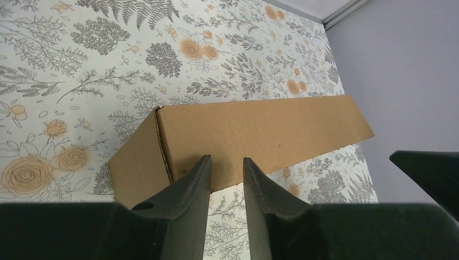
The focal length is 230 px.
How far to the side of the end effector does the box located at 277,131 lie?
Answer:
right by 4.1 centimetres
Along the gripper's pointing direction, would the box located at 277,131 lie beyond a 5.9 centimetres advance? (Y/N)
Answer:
N
